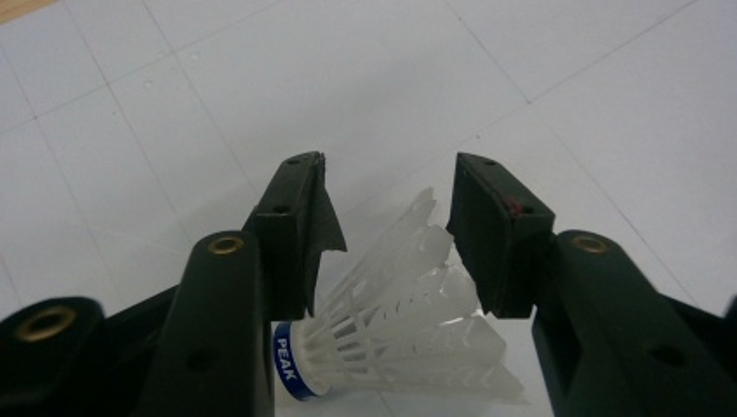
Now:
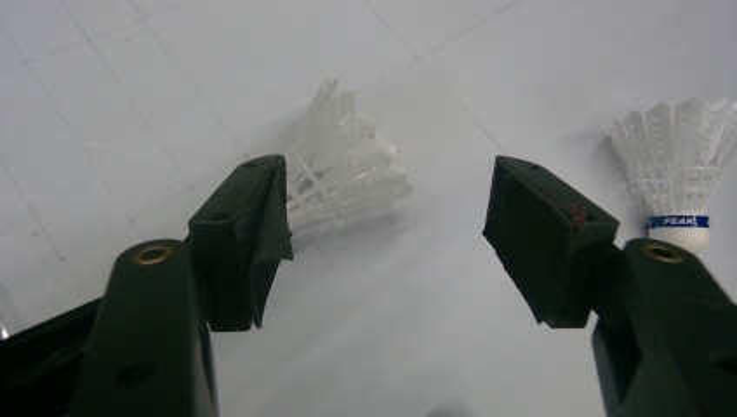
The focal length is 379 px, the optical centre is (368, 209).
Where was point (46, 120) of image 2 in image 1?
[52, 196]
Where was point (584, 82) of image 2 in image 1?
out of view
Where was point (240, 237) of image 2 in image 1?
on the gripper
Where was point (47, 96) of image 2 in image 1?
[56, 162]
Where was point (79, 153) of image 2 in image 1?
[86, 242]
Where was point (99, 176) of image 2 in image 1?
[109, 274]
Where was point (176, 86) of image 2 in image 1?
[207, 147]
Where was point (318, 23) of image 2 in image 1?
[395, 52]
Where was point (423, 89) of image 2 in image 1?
[535, 150]
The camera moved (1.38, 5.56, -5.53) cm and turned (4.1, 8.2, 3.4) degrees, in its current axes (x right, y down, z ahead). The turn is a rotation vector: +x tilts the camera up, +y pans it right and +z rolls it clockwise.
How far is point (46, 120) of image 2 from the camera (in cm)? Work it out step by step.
Match in image 1: (52, 196)
Lens distortion: small
Corrected for the turn = (52, 196) rotated by (-4.1, -8.2, -3.4) degrees = (-53, 247)
Shift in y = 247 − 120 = 127 px
Pixels from centre = 247 − 209 = 38 px
Depth = (focal length × move down − pixels from centre × move ahead) / shift = (379 × 5.56 − 38 × (-5.53)) / 127 = (2107.24 − (-210.14)) / 127 = 2317.38 / 127 = 18.2 cm
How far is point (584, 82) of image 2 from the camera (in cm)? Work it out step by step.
Match in image 1: out of view, so can't triangulate
Estimated depth ≈ 25.3 cm
